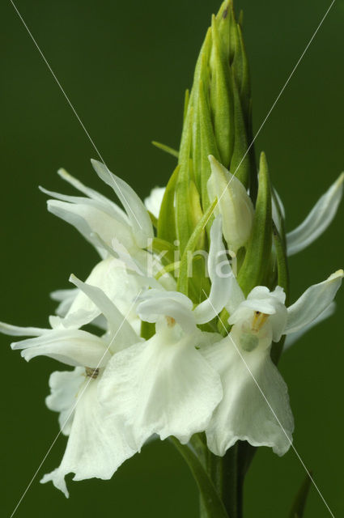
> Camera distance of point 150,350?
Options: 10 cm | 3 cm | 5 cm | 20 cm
10 cm
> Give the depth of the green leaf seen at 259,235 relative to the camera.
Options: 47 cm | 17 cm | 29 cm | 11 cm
11 cm
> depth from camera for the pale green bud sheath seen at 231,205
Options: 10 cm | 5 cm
10 cm
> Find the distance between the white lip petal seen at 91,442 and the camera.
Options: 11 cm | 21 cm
11 cm
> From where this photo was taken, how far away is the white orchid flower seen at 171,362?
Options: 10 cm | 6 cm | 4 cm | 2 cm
10 cm
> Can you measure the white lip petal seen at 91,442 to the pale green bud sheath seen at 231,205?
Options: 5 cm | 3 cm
3 cm
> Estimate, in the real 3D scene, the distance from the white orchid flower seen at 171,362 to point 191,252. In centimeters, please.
1 cm.
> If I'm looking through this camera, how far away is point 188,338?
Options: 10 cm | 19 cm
10 cm
